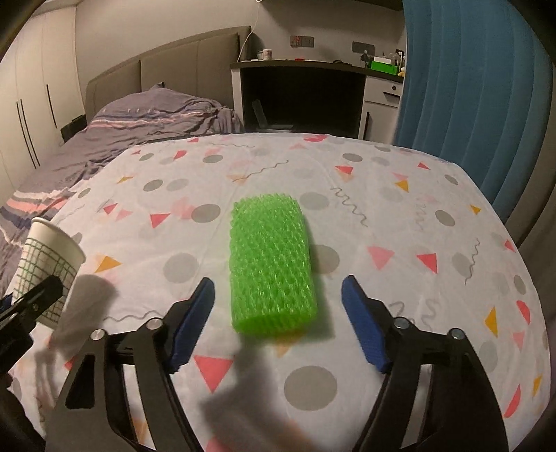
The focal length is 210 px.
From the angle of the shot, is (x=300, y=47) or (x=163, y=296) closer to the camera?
(x=163, y=296)

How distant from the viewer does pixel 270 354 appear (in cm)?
11.9

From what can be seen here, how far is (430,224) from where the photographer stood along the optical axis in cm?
20.4

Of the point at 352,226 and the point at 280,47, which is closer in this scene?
the point at 352,226

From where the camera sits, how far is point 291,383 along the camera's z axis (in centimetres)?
10.5

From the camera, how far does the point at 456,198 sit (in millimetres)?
246

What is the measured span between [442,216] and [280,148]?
0.868ft

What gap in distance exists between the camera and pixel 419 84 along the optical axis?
0.65 m

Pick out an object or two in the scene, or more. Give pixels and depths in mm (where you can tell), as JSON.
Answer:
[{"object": "green foam net sleeve", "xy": [271, 264]}, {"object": "blue curtain", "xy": [469, 87]}, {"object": "dark desk", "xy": [302, 94], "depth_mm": 1165}]

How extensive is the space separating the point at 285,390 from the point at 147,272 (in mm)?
147

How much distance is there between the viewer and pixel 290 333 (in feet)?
0.42

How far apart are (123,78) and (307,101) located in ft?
5.22

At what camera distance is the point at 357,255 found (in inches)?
6.92

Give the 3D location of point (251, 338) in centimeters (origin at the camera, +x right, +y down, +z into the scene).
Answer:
(-1.7, 7.2, 12.6)

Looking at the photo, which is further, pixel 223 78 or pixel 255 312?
pixel 223 78

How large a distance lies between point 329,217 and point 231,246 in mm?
104

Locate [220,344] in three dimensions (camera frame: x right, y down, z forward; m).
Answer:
(-0.037, 0.076, 0.122)

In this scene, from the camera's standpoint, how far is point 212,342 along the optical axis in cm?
12.3
